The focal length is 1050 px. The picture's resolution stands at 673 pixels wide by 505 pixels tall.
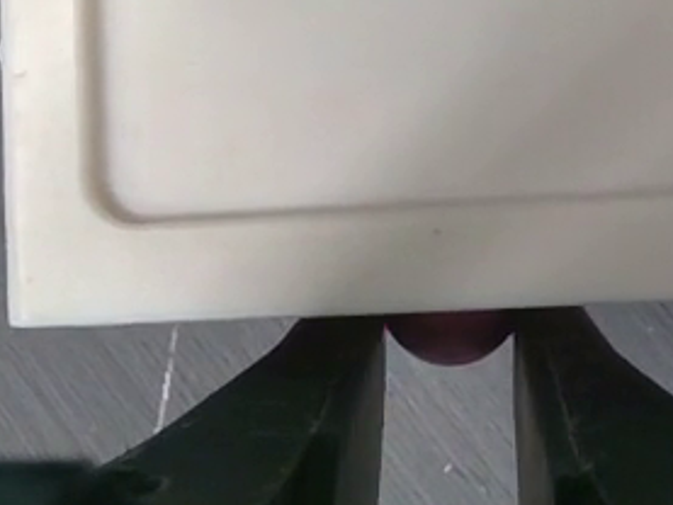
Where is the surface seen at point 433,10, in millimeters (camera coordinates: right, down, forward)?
(10, -24, 101)

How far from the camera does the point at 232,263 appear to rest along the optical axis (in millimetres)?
106

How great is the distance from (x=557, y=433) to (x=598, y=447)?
0.033 feet

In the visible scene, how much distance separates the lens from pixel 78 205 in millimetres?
109

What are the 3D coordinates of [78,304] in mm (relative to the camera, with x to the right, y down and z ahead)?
(-25, 5, 109)

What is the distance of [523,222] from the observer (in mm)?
99

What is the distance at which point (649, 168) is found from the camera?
9.6 cm

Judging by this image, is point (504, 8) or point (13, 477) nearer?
point (13, 477)

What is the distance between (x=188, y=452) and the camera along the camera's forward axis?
0.086 m

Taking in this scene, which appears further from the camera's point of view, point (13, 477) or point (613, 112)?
point (613, 112)

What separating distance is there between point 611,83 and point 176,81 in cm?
4.3

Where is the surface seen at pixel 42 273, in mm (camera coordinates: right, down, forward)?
(-29, 2, 110)

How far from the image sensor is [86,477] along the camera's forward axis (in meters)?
0.044

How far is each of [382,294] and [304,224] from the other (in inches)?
0.41

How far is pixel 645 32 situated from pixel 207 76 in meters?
0.044

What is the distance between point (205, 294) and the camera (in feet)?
0.350

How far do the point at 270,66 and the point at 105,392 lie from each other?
282 mm

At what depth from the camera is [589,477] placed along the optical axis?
7.6 cm

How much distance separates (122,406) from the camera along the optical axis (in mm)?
370

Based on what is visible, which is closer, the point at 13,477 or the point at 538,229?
the point at 13,477
